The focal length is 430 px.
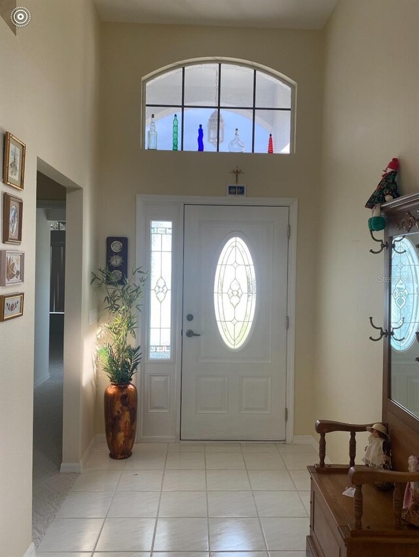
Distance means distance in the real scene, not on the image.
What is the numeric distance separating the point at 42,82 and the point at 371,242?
6.95 ft

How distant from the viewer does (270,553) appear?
2371mm

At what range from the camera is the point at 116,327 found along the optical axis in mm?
3633

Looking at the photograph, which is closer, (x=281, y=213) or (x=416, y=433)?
(x=416, y=433)

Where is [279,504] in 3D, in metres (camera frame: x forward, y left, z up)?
(2.87, -0.47, -1.49)

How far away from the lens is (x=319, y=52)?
3.90m

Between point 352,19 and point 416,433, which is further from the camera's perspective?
point 352,19

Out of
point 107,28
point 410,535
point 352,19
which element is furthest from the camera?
point 107,28

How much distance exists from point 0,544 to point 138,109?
11.0 feet

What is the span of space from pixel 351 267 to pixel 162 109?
2.28m

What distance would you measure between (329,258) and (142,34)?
2.57 metres

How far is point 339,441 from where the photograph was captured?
326 cm

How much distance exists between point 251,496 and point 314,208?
7.98 ft

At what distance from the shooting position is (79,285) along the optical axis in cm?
328

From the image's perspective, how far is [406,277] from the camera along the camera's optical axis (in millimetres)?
2137

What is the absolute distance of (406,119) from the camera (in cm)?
227

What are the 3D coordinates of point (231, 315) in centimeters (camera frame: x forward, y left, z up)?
(395, -20, -34)

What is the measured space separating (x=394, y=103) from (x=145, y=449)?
3.20 metres

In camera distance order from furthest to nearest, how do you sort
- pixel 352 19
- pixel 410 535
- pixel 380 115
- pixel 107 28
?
pixel 107 28 → pixel 352 19 → pixel 380 115 → pixel 410 535

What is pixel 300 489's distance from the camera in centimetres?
308

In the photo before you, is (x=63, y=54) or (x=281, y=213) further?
(x=281, y=213)

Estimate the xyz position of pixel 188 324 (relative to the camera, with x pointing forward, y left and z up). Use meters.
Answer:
(3.92, 0.19, -0.42)

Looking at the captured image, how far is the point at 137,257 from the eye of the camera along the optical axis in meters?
3.87
